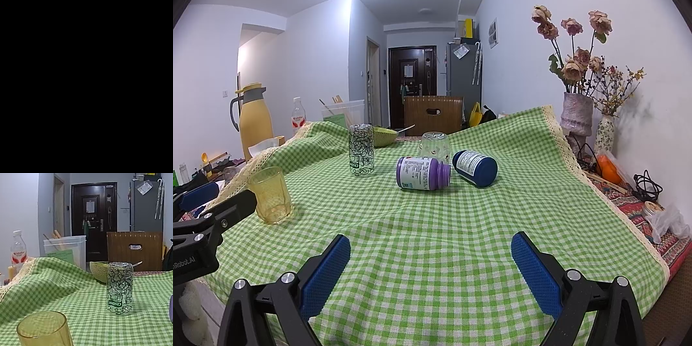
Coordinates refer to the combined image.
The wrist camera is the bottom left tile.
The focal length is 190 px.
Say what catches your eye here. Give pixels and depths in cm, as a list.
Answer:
- yellow cup [45,341]: 22.0 cm

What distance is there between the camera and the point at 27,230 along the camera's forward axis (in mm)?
2855

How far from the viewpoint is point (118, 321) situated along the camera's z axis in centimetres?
40.0

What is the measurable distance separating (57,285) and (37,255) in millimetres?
2443

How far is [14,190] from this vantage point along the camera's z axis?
2.758m

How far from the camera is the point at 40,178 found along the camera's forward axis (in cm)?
282.4

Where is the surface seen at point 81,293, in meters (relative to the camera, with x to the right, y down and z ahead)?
(-0.015, 0.105, 0.598)

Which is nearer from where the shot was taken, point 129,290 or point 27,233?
point 129,290

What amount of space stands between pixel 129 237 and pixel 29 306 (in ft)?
3.182

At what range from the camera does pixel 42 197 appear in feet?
9.846

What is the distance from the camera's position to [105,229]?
16.338ft

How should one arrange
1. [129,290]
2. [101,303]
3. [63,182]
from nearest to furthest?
1. [129,290]
2. [101,303]
3. [63,182]

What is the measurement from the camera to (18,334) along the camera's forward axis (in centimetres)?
22.7

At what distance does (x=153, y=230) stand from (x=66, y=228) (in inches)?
90.85

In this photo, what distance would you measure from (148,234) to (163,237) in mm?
1950

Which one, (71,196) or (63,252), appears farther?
(71,196)

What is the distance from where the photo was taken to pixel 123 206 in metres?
4.824

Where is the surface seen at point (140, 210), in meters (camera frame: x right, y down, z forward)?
(0.879, -0.872, 3.103)
